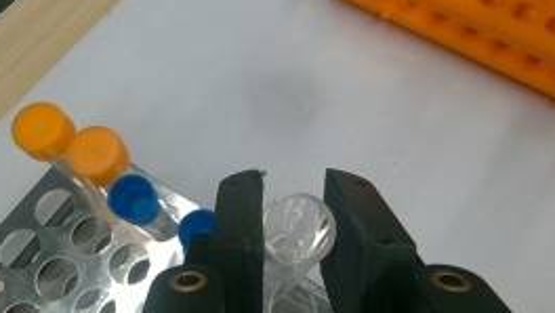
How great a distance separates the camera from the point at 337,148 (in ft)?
1.002

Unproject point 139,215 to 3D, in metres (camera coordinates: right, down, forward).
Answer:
(-0.048, 0.021, 0.156)

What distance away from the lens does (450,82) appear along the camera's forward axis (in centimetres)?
33.0

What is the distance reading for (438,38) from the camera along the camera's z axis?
0.329 m

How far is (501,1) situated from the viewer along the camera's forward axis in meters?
0.303

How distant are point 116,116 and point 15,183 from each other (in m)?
0.080

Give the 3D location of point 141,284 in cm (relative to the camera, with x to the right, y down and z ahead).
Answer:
(-5.9, 5.6, 19.3)

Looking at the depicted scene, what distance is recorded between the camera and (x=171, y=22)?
0.350 meters

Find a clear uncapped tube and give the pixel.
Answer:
[299,230]

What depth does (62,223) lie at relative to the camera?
204 millimetres

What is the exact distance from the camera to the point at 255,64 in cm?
33.4

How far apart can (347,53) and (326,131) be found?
6.7 cm

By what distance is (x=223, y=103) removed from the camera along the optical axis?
31.8cm

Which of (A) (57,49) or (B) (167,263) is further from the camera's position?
(A) (57,49)

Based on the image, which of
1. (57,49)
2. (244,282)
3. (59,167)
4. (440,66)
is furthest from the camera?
(57,49)

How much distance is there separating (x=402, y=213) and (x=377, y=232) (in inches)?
8.48

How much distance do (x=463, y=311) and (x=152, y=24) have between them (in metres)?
0.333

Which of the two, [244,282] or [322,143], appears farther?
[322,143]
